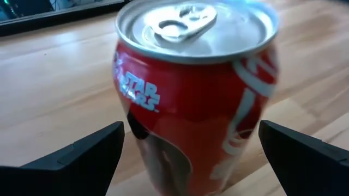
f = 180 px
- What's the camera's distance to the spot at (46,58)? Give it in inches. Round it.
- I'd say 11 inches.
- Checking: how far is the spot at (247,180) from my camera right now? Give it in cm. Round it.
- 14 centimetres from the camera.
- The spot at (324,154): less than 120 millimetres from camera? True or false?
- true
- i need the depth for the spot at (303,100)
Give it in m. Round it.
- Somewhere near 0.20 metres.
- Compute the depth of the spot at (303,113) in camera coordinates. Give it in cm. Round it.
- Approximately 18 centimetres.
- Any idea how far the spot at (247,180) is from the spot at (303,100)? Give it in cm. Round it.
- About 12 centimetres apart.
